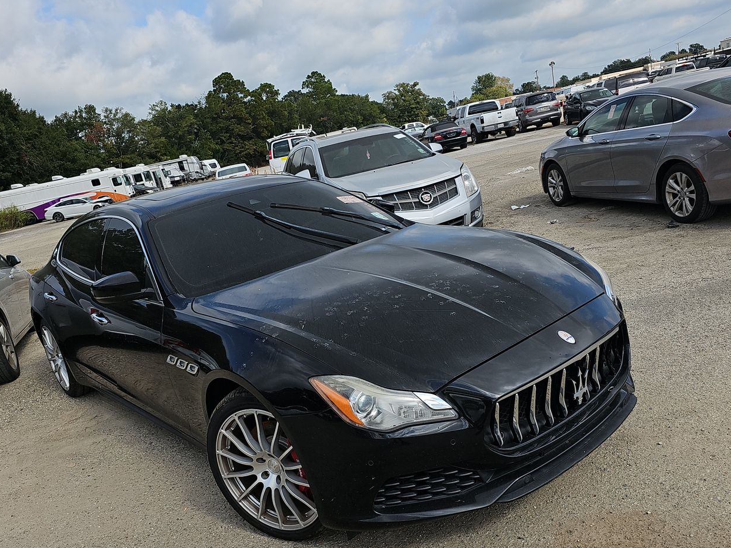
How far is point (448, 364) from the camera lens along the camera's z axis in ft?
9.28

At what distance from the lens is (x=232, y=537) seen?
3.34 m

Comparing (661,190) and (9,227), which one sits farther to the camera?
(9,227)

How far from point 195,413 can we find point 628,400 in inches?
85.0

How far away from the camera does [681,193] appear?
794 centimetres

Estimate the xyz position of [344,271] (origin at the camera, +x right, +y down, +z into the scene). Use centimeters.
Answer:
(-11, -1, 371)

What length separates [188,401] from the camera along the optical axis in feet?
11.9

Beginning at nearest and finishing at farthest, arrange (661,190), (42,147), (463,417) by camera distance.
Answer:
(463,417) → (661,190) → (42,147)

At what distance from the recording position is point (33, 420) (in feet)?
17.9

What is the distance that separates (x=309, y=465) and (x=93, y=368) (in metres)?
2.57

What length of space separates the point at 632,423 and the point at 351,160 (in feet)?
22.3

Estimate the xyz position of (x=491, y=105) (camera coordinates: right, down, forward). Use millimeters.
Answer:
(6438, -8603, 36103)

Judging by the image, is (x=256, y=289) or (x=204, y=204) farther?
(x=204, y=204)

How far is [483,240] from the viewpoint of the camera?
4.15 metres

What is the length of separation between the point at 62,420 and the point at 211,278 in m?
2.35

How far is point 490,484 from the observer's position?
2.78 meters

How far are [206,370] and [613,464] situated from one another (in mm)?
2038

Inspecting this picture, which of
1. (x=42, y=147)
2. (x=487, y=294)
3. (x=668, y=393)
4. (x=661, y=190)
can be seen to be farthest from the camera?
(x=42, y=147)

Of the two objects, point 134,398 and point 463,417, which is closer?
point 463,417

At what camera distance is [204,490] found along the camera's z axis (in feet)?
12.6

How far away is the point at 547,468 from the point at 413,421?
634 millimetres

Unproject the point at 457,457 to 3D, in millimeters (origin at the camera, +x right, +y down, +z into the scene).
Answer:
(364, 724, 2728)

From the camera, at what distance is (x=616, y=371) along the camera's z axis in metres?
3.36
